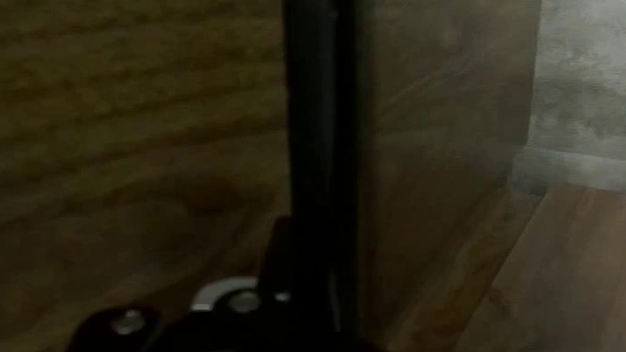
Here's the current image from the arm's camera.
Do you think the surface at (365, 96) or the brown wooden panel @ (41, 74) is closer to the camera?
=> brown wooden panel @ (41, 74)
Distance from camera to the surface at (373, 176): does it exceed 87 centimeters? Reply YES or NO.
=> NO.
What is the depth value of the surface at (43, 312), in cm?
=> 18.4
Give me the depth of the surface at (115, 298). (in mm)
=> 206
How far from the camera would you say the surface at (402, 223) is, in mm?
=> 437
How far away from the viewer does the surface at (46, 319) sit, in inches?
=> 7.3
